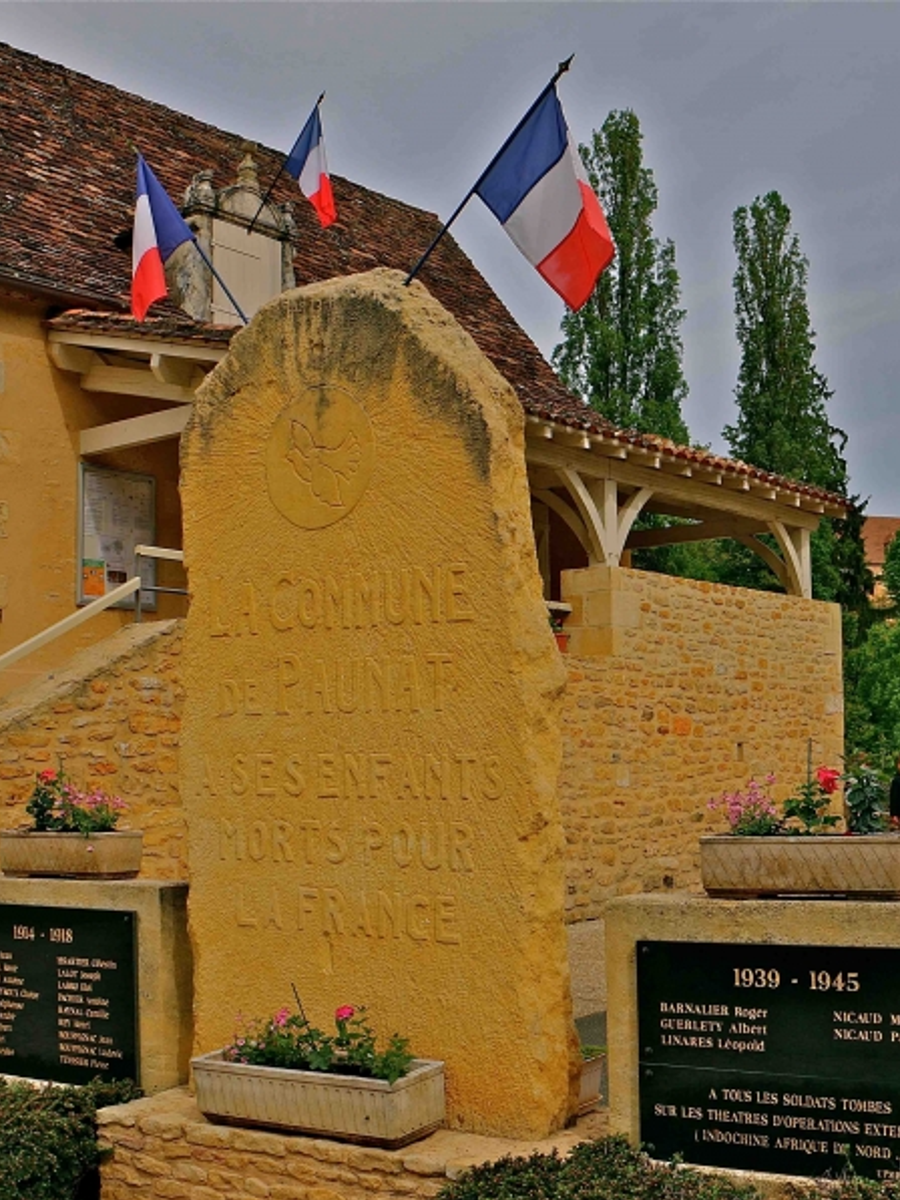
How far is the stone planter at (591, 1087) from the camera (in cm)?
516.6
